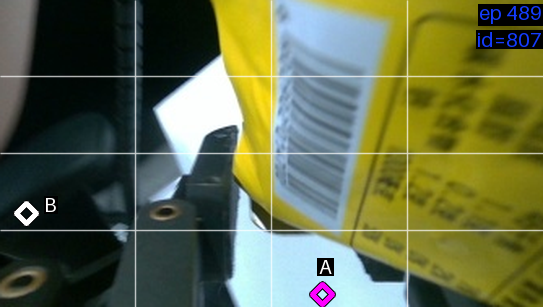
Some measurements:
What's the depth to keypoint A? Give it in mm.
219 mm
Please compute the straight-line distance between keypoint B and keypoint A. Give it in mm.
237 mm
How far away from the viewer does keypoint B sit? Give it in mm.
277 mm
